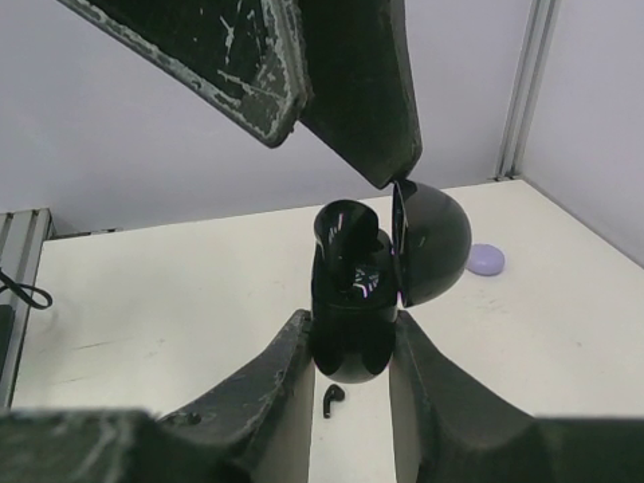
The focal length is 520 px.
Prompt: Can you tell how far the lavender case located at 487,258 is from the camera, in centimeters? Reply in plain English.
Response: Measured from the camera, the lavender case located at 487,258 is 61.4 centimeters away.

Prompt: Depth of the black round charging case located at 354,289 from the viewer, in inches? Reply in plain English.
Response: In camera coordinates, the black round charging case located at 354,289 has a depth of 4.5 inches.

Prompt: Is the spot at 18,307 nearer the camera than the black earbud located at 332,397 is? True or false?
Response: false

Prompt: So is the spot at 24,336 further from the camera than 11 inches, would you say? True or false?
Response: true

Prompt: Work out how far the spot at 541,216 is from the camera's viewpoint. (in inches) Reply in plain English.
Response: The spot at 541,216 lies at roughly 28.9 inches from the camera.

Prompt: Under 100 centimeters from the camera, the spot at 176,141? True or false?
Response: true

